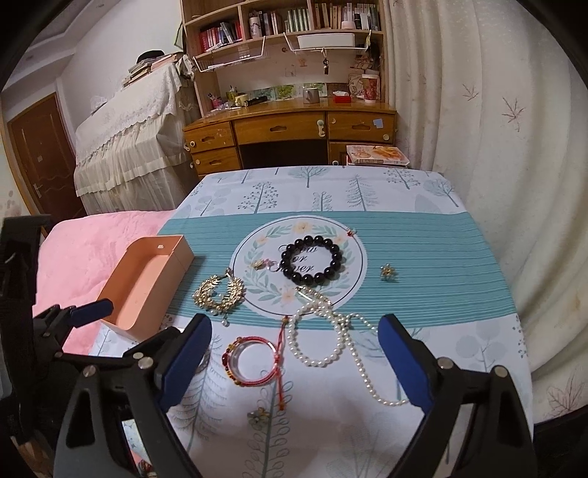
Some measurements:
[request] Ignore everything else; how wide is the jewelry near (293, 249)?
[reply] approx. 87 mm
